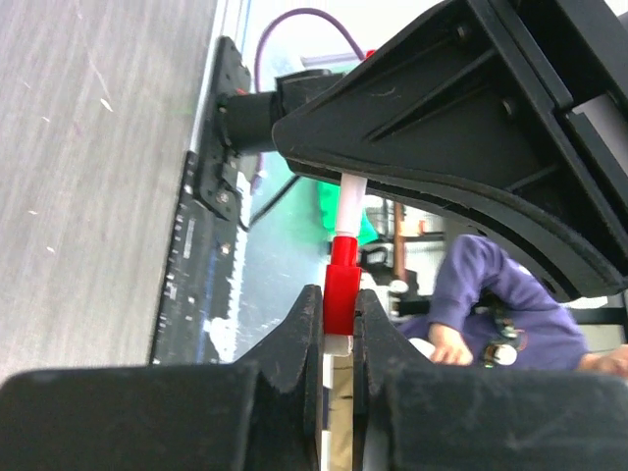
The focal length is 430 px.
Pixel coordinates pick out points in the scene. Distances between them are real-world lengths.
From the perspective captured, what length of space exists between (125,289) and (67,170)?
0.303 ft

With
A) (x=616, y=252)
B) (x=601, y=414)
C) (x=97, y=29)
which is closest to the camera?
(x=601, y=414)

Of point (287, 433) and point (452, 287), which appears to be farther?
point (452, 287)

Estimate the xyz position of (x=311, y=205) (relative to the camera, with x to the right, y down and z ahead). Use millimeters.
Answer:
(-3, -55, 791)

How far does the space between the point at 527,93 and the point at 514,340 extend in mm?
981

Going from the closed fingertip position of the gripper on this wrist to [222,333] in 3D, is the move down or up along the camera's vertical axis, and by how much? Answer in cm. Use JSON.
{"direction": "down", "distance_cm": 8.2}

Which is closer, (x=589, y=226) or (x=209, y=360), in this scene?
(x=589, y=226)

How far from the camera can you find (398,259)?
287.5 cm

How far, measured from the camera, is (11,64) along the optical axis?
240 mm

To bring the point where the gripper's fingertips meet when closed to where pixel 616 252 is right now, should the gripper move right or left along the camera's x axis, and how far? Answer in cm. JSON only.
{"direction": "right", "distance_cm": 7.0}

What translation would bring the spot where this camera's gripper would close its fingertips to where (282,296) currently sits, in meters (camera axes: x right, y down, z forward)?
(-0.053, 0.071, 0.475)

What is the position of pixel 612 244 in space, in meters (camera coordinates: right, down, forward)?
(0.078, 0.002, 0.104)

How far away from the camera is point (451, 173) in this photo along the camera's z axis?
0.131 m

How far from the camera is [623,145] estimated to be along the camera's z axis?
0.105 metres

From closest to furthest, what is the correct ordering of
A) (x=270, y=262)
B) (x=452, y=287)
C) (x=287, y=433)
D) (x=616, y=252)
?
1. (x=287, y=433)
2. (x=616, y=252)
3. (x=270, y=262)
4. (x=452, y=287)

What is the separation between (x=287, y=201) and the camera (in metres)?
0.667

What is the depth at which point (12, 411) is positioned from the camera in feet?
0.109

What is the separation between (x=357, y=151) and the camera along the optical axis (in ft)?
0.469

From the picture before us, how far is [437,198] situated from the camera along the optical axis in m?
0.149

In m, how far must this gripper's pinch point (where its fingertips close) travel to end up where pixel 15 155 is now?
0.201

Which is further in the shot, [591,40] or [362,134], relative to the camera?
[362,134]

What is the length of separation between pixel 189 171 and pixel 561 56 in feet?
1.126

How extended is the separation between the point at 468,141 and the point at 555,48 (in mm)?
36

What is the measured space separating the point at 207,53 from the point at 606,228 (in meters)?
0.432

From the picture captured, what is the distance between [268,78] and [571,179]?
0.560 metres

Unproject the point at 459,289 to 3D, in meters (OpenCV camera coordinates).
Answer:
(0.329, 0.123, 0.935)

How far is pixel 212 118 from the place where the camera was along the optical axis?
1.444ft
